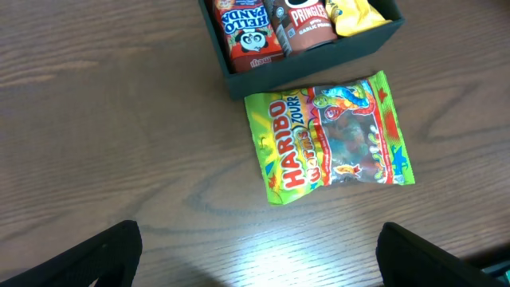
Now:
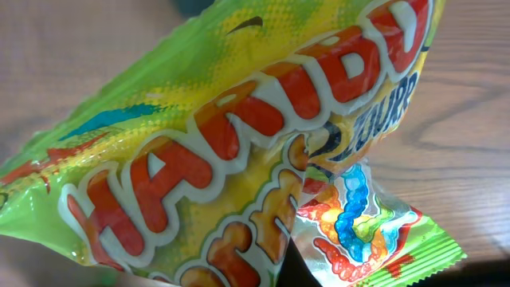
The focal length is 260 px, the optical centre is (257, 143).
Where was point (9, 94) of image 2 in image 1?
[133, 179]
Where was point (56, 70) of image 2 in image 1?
[160, 156]
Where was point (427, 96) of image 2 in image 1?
[420, 104]
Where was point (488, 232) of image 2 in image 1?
out of view
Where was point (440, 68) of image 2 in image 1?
[421, 82]
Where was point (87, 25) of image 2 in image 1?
[176, 122]
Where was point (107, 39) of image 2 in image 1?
[189, 127]
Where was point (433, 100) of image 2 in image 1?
[426, 105]
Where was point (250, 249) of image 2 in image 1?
moved
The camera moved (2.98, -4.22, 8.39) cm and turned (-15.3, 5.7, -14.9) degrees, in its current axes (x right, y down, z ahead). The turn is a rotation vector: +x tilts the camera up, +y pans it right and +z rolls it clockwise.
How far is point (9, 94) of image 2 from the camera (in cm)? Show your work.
Same point in image 1: (133, 179)
Lens distortion: small
With the camera's turn undone = (133, 179) rotated by (15.3, -5.7, 14.9) degrees = (101, 71)
Disparity in x = 101 − 9 = 92 px
Pixels from centre = 101 − 257 = -156 px
Depth = (focal length × move right − pixels from centre × move ahead) / disparity = (260 × 2.98 − (-156) × 8.39) / 92 = (774.8 − (-1308.84)) / 92 = 2083.64 / 92 = 22.6 cm
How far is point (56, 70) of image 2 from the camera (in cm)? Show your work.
Same point in image 1: (160, 156)
Lens distortion: small
With the camera's turn undone = (160, 156) rotated by (15.3, -5.7, 14.9) degrees = (135, 54)
Disparity in x = 135 − 56 = 79 px
Pixels from centre = 135 − 257 = -122 px
Depth = (focal length × move right − pixels from centre × move ahead) / disparity = (260 × 2.98 − (-122) × 8.39) / 79 = (774.8 − (-1023.58)) / 79 = 1798.38 / 79 = 22.8 cm
